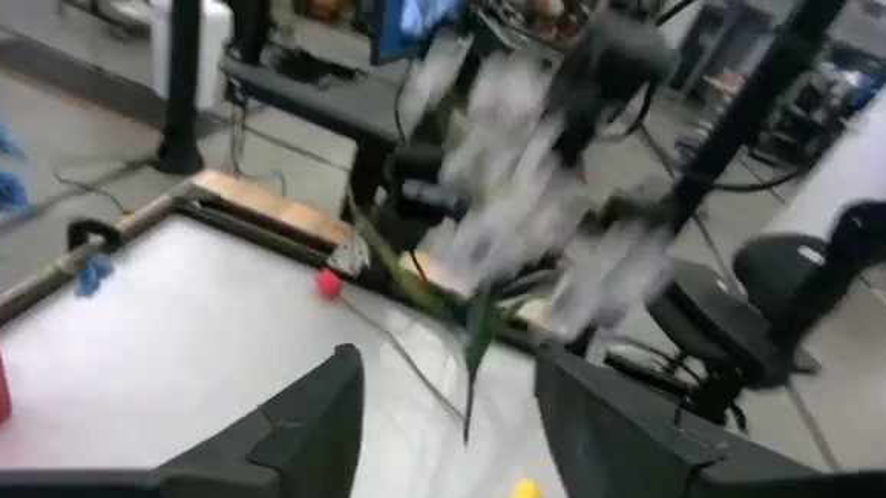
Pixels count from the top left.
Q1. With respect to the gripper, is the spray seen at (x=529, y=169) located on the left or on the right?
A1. Should be right.

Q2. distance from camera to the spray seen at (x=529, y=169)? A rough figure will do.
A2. The depth is 13in.

